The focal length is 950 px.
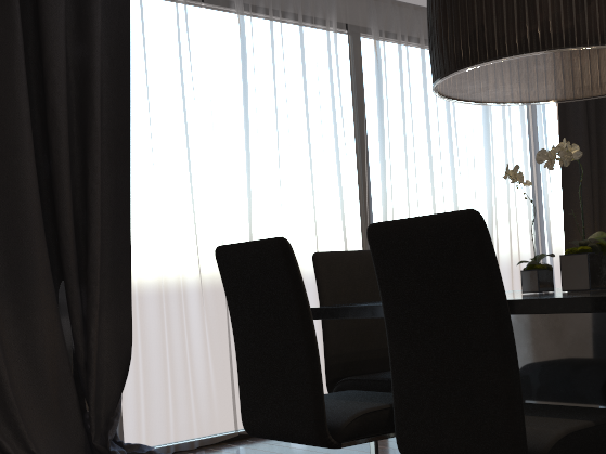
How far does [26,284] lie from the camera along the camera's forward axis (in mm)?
4415

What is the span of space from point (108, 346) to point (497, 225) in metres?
3.30

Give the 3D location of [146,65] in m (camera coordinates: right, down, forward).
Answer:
(-0.80, -0.83, 5.10)

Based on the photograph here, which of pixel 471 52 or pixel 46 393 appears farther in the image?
pixel 46 393

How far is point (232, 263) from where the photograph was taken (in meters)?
2.69

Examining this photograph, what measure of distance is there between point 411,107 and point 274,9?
1214 mm

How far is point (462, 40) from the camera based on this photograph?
107 inches

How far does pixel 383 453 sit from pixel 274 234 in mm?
1564

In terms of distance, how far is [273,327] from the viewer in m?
2.59

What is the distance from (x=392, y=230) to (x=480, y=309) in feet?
0.94

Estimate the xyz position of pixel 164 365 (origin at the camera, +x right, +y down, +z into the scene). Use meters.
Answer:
(-0.72, 0.72, 4.99)

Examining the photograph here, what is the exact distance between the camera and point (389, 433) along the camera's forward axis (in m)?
2.59

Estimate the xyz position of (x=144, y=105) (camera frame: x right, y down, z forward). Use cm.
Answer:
(-81, -62, 506)

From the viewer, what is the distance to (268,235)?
559 cm

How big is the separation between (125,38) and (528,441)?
11.3ft

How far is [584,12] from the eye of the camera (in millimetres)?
2523

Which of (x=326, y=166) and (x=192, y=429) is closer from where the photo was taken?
(x=192, y=429)

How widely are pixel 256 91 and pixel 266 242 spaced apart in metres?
3.23

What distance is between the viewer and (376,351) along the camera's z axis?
3743 mm

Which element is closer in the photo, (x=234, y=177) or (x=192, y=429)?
(x=192, y=429)

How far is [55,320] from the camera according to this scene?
452 cm

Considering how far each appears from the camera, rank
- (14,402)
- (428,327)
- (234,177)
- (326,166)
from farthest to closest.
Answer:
1. (326,166)
2. (234,177)
3. (14,402)
4. (428,327)

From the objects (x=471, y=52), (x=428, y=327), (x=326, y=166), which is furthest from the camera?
(x=326, y=166)
